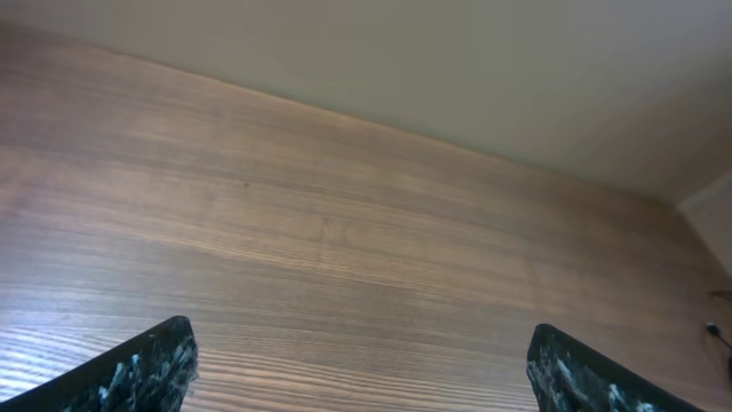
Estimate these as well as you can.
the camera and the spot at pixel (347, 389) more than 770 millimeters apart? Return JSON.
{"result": false}
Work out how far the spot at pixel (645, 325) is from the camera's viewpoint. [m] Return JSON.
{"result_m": 0.649}
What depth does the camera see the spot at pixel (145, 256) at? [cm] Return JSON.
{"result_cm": 44.4}
